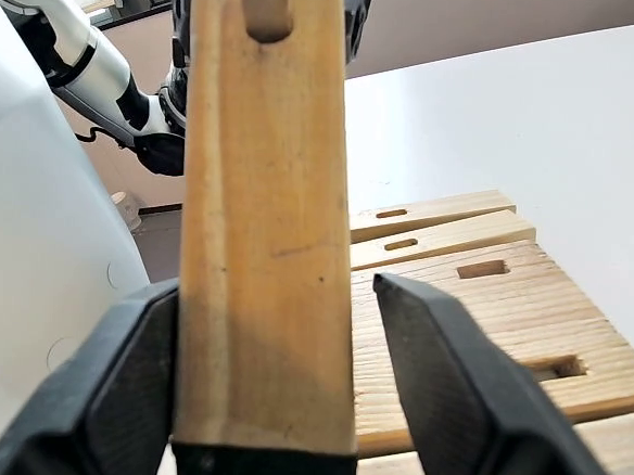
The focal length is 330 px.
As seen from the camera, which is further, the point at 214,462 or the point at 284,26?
the point at 284,26

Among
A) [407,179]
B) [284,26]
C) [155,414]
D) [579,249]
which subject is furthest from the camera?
[407,179]

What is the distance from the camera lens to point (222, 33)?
93 mm

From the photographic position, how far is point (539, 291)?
23.1 centimetres

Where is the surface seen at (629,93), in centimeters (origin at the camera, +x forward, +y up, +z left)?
(48.0, 19.6, -42.7)

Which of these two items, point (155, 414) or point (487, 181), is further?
point (487, 181)

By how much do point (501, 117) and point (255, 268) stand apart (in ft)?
1.743

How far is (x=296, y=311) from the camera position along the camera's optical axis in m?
0.078

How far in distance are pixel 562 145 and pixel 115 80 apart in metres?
0.515

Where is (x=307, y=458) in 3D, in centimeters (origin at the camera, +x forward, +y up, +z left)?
(7.0, -4.9, 0.2)

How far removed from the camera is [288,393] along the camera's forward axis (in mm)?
72

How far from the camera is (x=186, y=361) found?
7.4 centimetres

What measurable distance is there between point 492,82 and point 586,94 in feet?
0.464

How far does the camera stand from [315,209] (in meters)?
0.084

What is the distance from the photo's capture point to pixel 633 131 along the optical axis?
40.9 cm

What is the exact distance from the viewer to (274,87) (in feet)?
0.299

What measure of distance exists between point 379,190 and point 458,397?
0.374 metres

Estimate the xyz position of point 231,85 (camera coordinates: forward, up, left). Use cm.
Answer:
(9.1, 4.0, 2.3)

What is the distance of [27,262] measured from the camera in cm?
18.1

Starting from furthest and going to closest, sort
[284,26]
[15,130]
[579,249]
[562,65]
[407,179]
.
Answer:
1. [562,65]
2. [407,179]
3. [579,249]
4. [15,130]
5. [284,26]

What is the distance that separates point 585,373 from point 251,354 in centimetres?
20.3

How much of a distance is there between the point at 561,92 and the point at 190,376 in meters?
0.637
